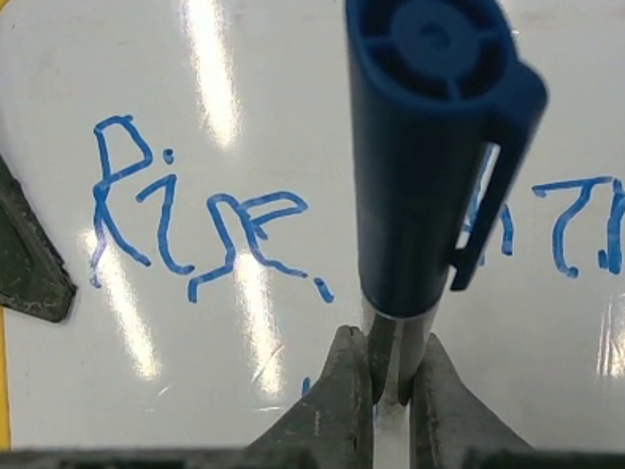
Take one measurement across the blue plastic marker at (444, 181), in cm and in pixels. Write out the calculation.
Real size ≈ 1.5 cm
Edges: (356, 186), (513, 178)
Size in pixels = √((513 − 356)² + (186 − 178)²) = 157 px
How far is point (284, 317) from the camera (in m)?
0.20
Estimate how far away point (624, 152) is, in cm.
18.0
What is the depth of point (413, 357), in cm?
10.8
